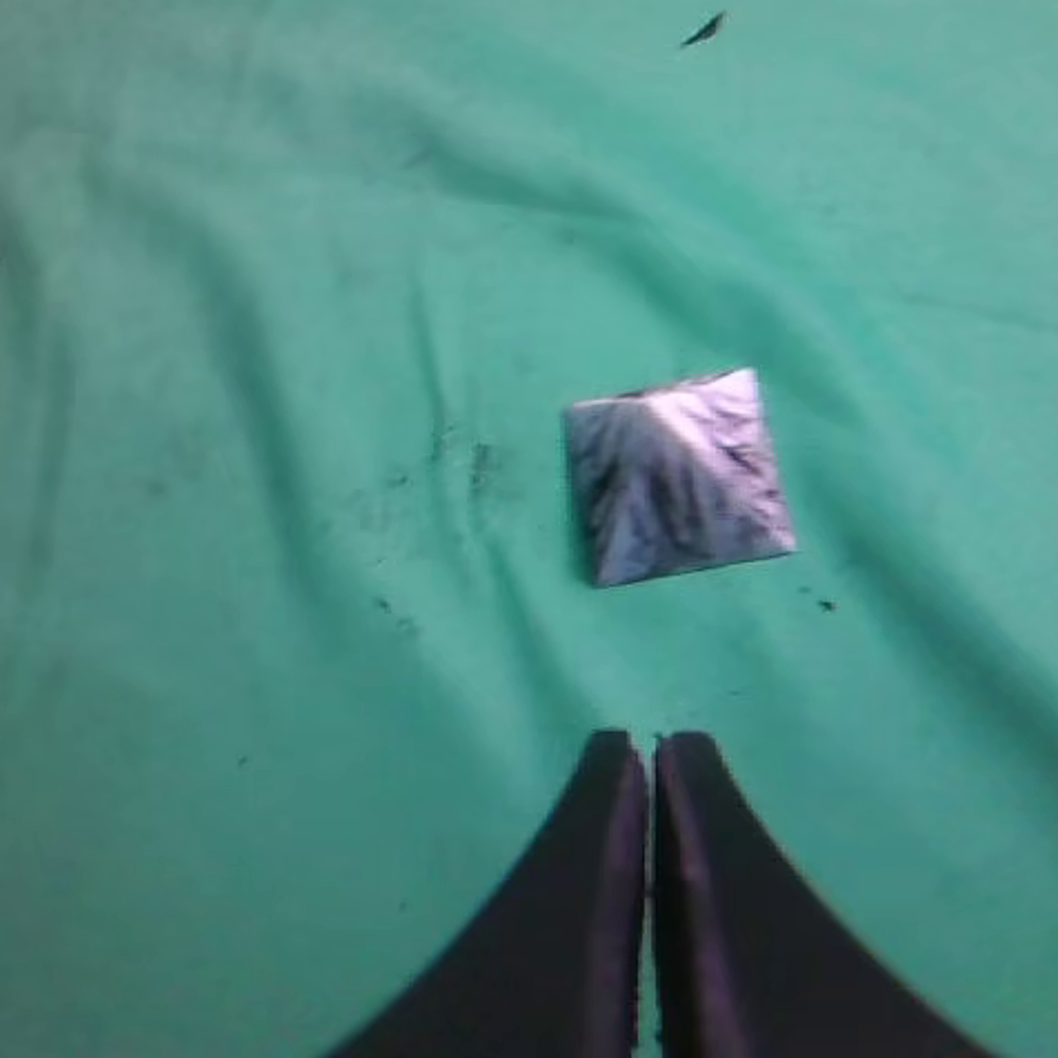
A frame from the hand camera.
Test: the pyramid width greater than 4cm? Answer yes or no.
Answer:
Yes
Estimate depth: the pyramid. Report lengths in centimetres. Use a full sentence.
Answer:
Along the camera's viewing axis, the pyramid is 32.7cm out.
